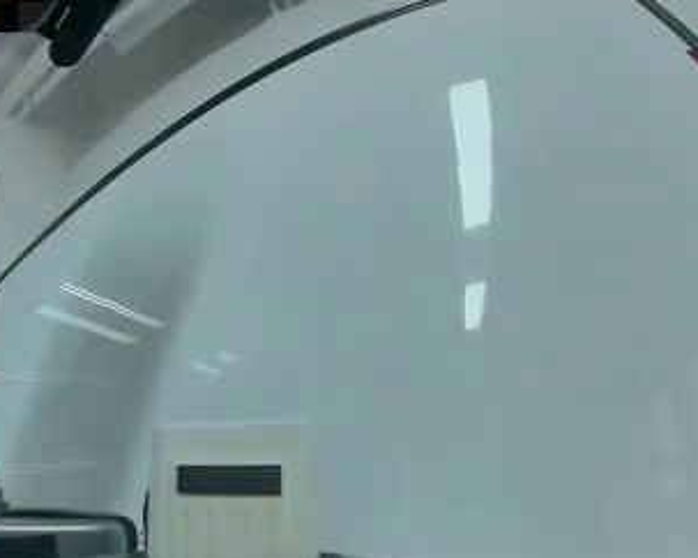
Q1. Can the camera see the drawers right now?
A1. no

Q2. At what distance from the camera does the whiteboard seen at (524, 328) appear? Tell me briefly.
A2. It's about 22.3 cm away.

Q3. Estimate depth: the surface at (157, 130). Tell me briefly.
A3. That's 111.1 cm.

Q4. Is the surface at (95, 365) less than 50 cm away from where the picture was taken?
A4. yes

